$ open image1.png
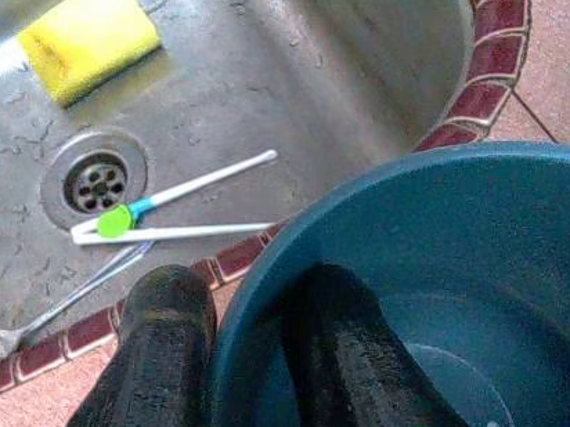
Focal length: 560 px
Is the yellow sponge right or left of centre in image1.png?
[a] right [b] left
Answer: b
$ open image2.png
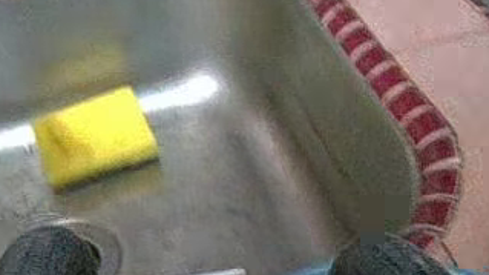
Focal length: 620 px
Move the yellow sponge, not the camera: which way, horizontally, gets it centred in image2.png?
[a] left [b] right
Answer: b
